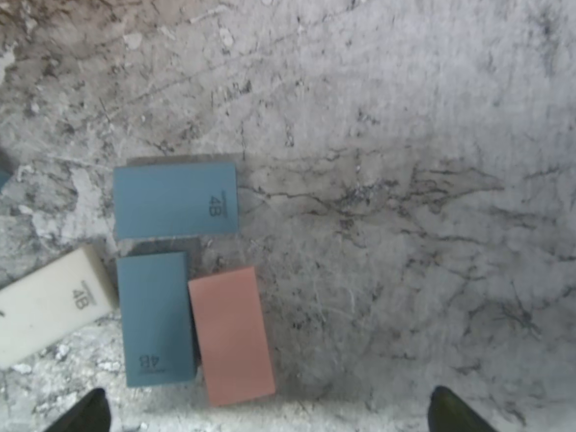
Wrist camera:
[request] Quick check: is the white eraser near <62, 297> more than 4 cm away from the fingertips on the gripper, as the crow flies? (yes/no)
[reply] Yes
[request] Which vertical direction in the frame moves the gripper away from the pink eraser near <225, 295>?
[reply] down
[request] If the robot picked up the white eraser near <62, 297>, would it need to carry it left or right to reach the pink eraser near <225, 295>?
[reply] right
